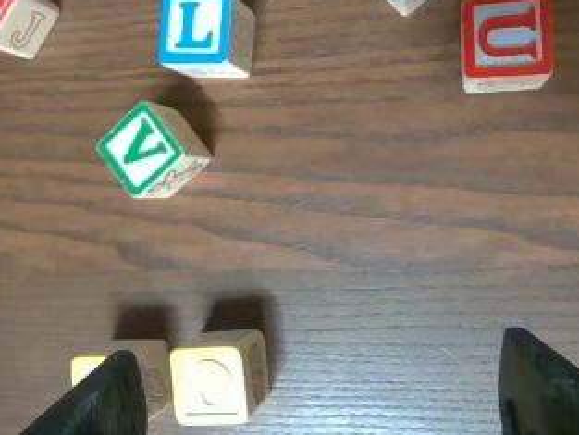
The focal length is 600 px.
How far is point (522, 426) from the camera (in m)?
0.088
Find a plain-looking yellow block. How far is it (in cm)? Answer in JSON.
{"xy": [219, 367], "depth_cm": 23.2}
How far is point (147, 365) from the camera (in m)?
0.252
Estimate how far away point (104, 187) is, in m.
0.282
